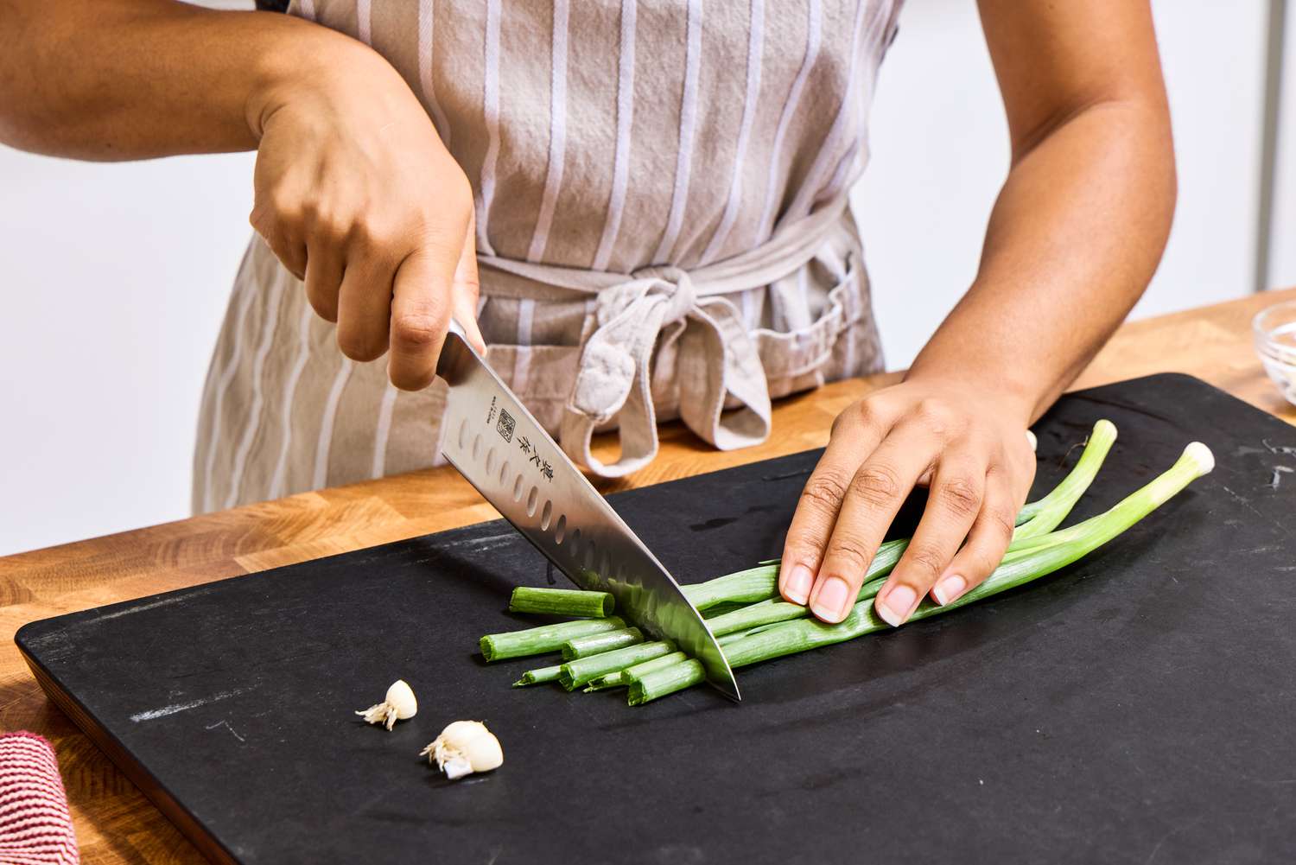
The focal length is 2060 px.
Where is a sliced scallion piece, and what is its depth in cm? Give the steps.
Pixel: (543, 637)
Endpoints: (482, 651), (624, 621)
Apparent size = √((624 − 482)² + (651 − 621)²) = 145 px
Physical size ≈ 5.9 cm
Depth = focal length × physical size ÷ apparent size = 2060 × 5.9 ÷ 145 = 83.8 cm
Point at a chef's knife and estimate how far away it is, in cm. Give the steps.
Pixel: (562, 507)
Endpoints: (437, 365), (738, 696)
Apparent size = √((738 − 437)² + (696 − 365)²) = 447 px
Physical size ≈ 19.2 cm
Depth = focal length × physical size ÷ apparent size = 2060 × 19.2 ÷ 447 = 88.5 cm
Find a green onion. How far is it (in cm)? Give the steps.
Pixel: (995, 582)
Endpoints: (731, 664), (1213, 466)
Apparent size = √((1213 − 731)² + (664 − 466)²) = 521 px
Physical size ≈ 22.8 cm
Depth = focal length × physical size ÷ apparent size = 2060 × 22.8 ÷ 521 = 90.1 cm
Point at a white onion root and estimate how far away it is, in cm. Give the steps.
Pixel: (464, 750)
Endpoints: (419, 753), (502, 748)
Apparent size = √((502 − 419)² + (753 − 748)²) = 83 px
Physical size ≈ 3.1 cm
Depth = focal length × physical size ÷ apparent size = 2060 × 3.1 ÷ 83 = 76.9 cm
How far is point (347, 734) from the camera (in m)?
0.800
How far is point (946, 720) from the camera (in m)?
0.814
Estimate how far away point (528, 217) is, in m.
1.032
